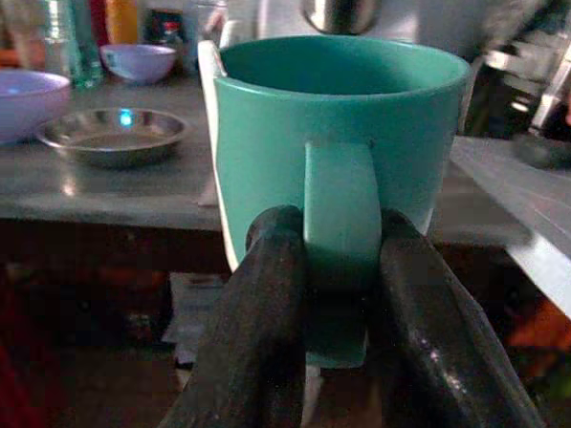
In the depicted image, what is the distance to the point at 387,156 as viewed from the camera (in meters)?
0.092

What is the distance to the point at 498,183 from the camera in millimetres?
490

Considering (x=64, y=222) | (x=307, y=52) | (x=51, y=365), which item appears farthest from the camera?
(x=51, y=365)

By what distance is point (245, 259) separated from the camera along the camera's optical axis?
7.2 centimetres

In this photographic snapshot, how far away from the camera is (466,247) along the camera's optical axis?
37.5 cm

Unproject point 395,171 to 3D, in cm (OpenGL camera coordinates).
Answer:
(2.8, 1.1, -9.7)

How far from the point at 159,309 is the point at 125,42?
2.154 ft

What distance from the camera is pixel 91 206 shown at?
1.158 ft

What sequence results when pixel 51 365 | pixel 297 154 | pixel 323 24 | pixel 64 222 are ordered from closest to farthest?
pixel 297 154
pixel 64 222
pixel 323 24
pixel 51 365

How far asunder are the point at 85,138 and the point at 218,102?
436 millimetres

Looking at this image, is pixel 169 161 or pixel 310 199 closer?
pixel 310 199

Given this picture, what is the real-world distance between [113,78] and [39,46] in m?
0.189

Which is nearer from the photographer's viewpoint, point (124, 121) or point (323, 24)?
point (124, 121)

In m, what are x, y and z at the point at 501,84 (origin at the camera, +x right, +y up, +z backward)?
(0.420, 0.252, -0.738)

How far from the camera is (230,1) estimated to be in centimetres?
87.0

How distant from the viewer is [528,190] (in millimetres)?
478

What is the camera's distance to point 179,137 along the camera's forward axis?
1.461 feet

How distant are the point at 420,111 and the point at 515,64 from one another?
0.771 m

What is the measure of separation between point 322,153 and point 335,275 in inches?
1.03

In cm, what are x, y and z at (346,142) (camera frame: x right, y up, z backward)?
(1.4, 1.6, -8.7)

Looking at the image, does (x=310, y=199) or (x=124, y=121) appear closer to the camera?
(x=310, y=199)

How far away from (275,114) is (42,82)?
1.787 ft

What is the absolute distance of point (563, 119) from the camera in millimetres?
606
